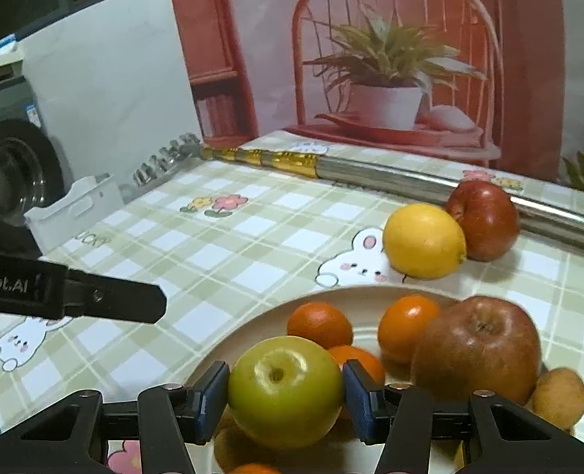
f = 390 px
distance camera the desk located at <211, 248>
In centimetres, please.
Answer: 36.4 cm from the camera.
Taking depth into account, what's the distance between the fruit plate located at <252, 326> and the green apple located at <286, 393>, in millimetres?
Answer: That's roughly 109 mm.
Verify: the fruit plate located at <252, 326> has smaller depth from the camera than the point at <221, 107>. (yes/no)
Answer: Yes
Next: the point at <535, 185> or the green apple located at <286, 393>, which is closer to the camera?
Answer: Pretty sure it's the green apple located at <286, 393>.
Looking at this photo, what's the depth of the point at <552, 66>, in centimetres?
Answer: The point at <552, 66> sits about 47.7 cm away.
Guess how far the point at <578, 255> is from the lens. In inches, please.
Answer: 10.7 in.
